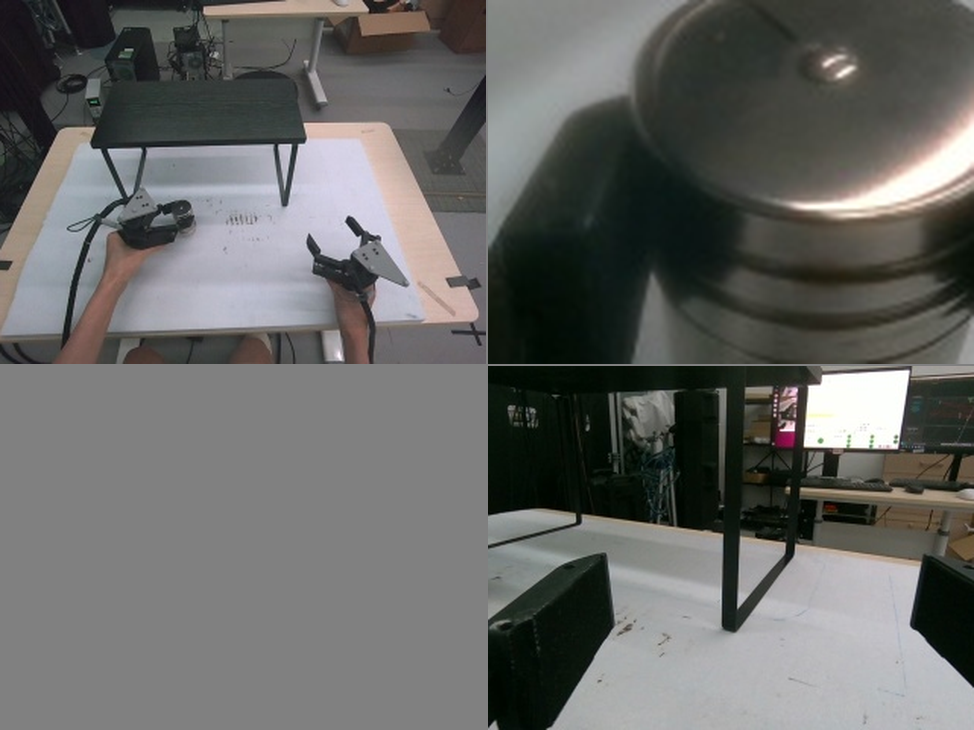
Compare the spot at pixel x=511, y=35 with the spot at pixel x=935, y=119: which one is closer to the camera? The spot at pixel x=935, y=119.
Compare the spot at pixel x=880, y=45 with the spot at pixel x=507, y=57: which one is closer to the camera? The spot at pixel x=880, y=45.
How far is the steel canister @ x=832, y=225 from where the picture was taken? 5.9 centimeters.
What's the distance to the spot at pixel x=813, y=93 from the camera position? 6.7 centimeters.
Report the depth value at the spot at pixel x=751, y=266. 6.3 centimeters.
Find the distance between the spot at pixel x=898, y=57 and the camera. 7.0 centimeters.
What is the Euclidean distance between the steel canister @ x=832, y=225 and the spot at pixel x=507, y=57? 21.2 centimeters.
